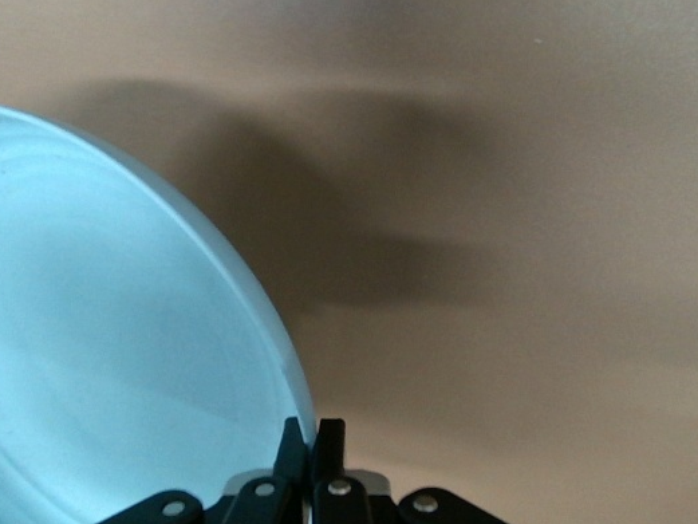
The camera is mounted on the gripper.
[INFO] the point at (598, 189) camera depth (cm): 19.3
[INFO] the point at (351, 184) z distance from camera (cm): 22.3
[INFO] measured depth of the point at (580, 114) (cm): 18.2
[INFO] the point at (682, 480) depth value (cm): 24.4
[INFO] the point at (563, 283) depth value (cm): 21.5
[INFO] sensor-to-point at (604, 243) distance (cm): 20.2
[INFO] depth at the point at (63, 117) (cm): 24.7
